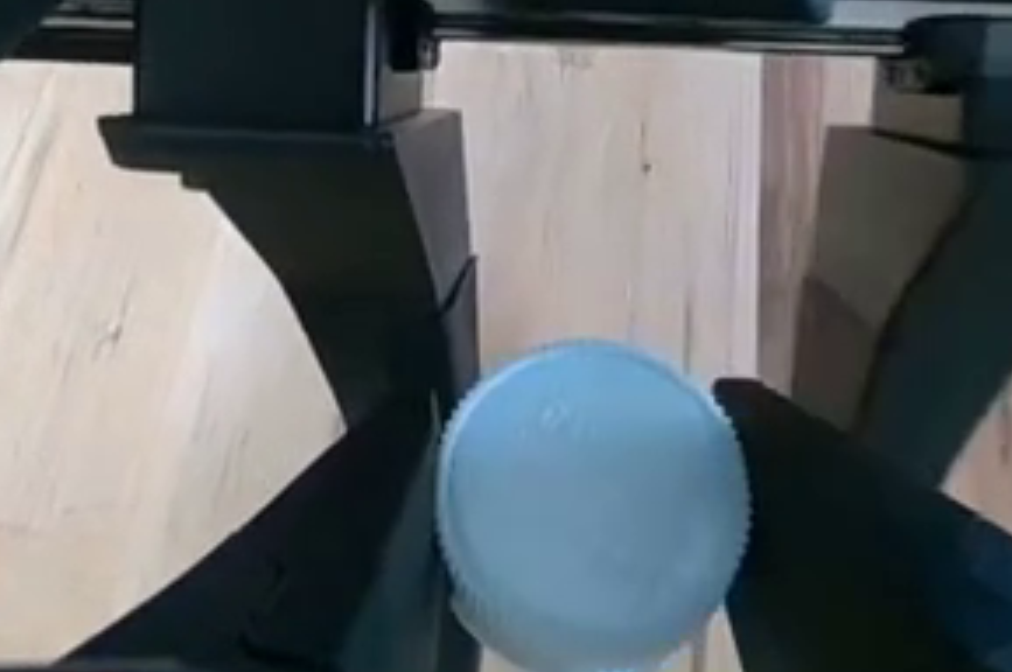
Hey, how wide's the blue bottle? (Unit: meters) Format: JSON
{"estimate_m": 0.027}

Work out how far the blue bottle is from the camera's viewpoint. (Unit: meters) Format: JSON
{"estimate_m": 0.088}

